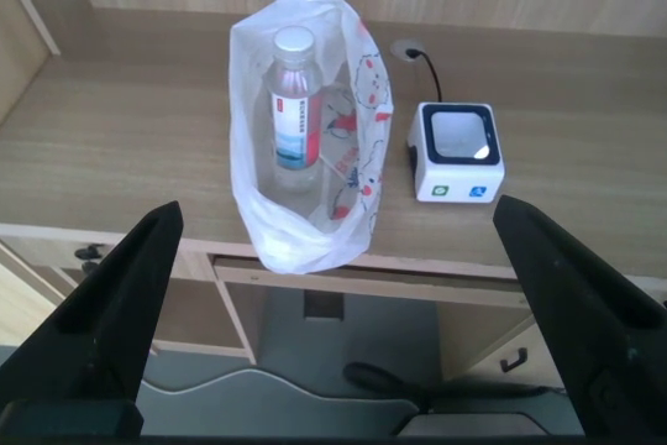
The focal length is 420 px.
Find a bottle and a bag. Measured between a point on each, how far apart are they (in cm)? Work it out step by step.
Bottle: pixel (294, 78), depth ≈ 37.4 cm
Bag: pixel (308, 241), depth ≈ 39.7 cm
Gap across the image ≈ 14.9 cm
Depth gap = 39.7 − 37.4 = 2.3 cm
Total distance = √(gap across the image² + depth gap²) = √(14.9² + 2.3²) = 15.1 cm
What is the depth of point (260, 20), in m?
0.524
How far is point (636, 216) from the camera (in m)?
0.490
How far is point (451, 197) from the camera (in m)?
0.487
